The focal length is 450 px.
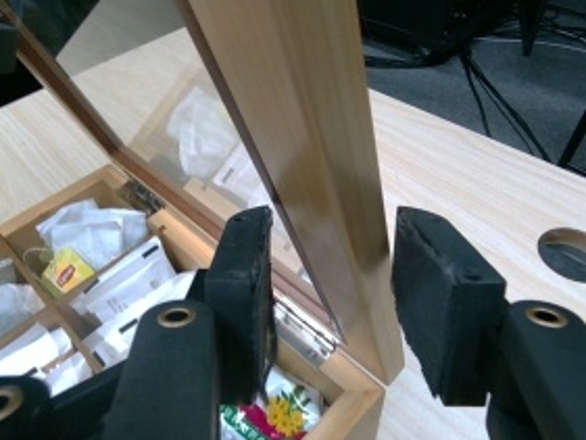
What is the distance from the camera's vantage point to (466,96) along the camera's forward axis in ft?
5.106

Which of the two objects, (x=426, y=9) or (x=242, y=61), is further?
(x=426, y=9)

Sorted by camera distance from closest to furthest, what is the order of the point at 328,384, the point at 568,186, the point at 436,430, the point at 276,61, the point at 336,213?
the point at 276,61
the point at 336,213
the point at 328,384
the point at 436,430
the point at 568,186

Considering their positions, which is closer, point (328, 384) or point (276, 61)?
point (276, 61)

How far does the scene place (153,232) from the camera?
0.890ft

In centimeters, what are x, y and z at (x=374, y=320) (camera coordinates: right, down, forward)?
(2.5, 3.0, 13.8)

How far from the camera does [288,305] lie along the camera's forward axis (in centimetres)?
21.8

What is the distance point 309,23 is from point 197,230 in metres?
0.204

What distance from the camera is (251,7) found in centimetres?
6.0

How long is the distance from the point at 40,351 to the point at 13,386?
0.635 feet

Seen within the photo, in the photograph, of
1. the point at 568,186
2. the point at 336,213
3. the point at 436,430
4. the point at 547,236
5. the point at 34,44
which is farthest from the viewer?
the point at 568,186

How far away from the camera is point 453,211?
1.170 feet

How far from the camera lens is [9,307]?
0.246 m

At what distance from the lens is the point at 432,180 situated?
1.252 feet

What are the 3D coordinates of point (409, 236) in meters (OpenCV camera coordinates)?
(0.024, 0.003, 0.093)

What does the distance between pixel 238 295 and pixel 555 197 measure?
0.363 m

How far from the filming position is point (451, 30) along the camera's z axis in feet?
5.415

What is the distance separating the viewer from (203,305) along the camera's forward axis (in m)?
0.073

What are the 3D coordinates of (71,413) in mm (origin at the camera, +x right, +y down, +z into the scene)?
(-31, 27, 63)

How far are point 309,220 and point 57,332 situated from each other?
191 millimetres

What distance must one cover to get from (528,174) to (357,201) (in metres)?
0.348

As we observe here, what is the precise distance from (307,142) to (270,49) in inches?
0.67

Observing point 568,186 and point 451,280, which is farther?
point 568,186
